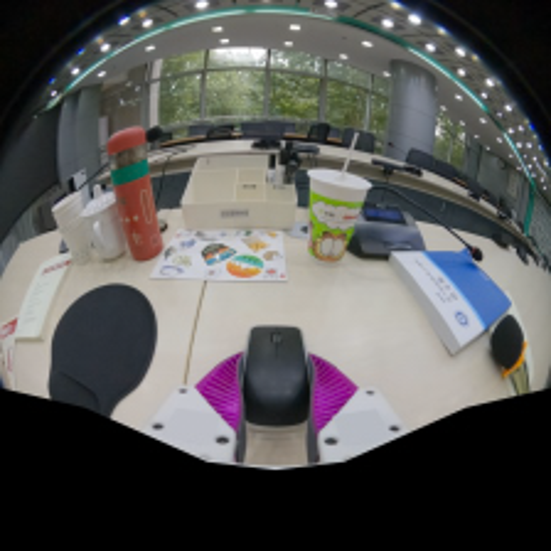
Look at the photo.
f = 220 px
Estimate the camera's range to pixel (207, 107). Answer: 347.6 cm
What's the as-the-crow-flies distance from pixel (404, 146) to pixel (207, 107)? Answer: 412.1 cm
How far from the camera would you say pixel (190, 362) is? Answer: 19.8 cm
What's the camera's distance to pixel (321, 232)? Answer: 29.6 cm
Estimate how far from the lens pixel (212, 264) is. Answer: 32.1 cm
